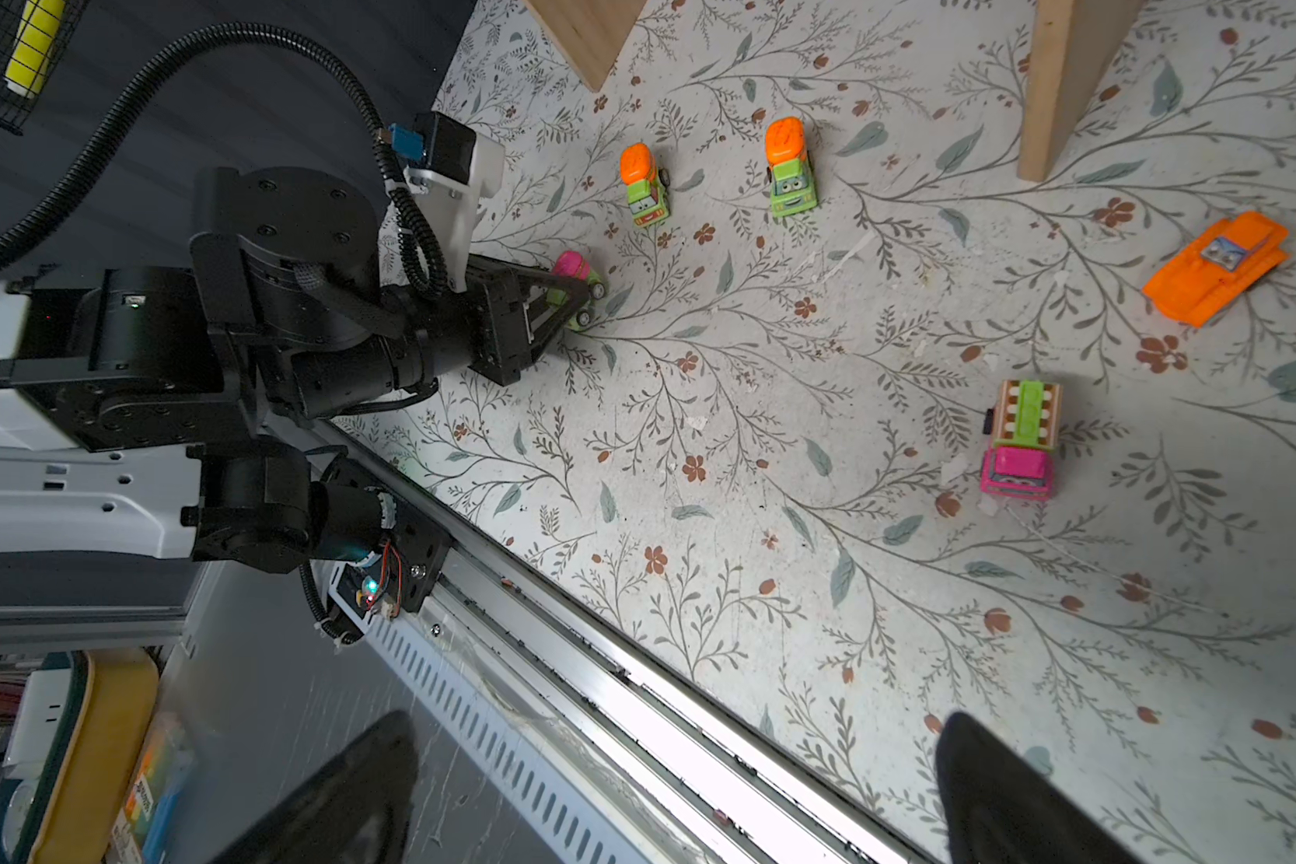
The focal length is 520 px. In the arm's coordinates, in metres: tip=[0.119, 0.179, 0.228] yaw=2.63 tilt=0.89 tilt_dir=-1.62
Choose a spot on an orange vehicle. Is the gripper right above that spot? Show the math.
Orange vehicle: pixel (1226, 260)
Where the gripper would land: (871, 657)
Gap right in the image ≈ 0.168 m
Gap up in the image ≈ 0.155 m
Image right, in the arm's axes = (cos(yaw), sin(yaw)) = (cos(2.63), sin(2.63)) = (-0.872, 0.490)
Image up, in the arm's axes = (-sin(yaw), cos(yaw)) = (-0.490, -0.872)
Move = gap right · image right + gap up · image up = 0.168 · (-0.872, 0.490) + 0.155 · (-0.490, -0.872) = (-0.222, -0.053) m
New position = tip + move = (0.119, 0.179) + (-0.222, -0.053) = (-0.103, 0.126) m
Length of the move = √((-0.222)² + (-0.053)²) = 0.228 m
Lined up (within 0.02 m)? 0.228 ≥ 0.02, so no
